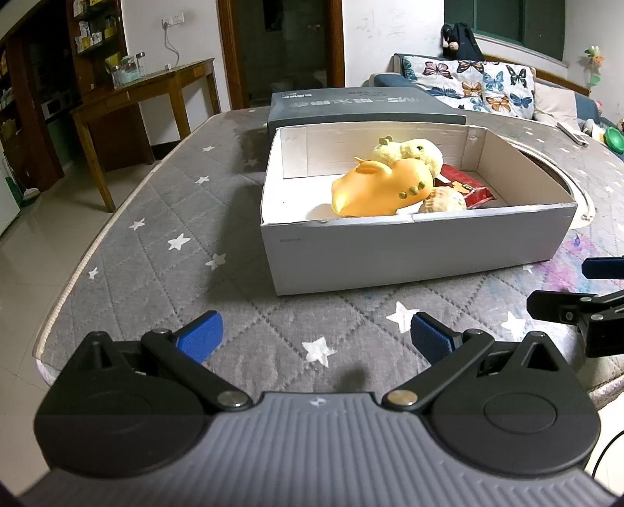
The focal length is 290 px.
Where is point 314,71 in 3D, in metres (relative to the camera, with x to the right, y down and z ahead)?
(-0.037, -2.087, 3.089)

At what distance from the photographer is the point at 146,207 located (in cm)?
33.4

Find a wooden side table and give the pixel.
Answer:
[148, 94]

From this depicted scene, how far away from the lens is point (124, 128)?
1.960 metres

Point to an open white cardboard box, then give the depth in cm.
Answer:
(410, 254), 19.2 cm

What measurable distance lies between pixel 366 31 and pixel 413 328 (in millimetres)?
2174

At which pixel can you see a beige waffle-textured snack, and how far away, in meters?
(443, 199), 0.231 meters

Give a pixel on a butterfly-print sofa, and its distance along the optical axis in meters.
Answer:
(484, 84), 1.592 meters

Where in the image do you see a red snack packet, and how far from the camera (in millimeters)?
(468, 185), 274 millimeters

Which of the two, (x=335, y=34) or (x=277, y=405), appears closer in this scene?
(x=277, y=405)

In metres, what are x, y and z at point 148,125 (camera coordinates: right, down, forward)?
(-1.416, -0.989, 1.988)

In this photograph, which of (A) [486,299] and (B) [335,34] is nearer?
(A) [486,299]

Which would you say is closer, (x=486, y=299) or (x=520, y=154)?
(x=486, y=299)

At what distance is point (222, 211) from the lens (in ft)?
1.012

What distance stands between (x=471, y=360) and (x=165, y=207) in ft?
1.173

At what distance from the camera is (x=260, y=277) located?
23.2 centimetres

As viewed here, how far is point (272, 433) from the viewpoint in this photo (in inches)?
1.89

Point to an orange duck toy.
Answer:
(380, 189)

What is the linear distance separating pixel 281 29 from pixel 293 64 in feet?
1.756

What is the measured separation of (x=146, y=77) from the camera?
1.295 meters

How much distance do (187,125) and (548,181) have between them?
1.563m

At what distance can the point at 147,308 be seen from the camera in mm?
210

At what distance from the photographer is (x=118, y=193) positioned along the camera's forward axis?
1.801 m
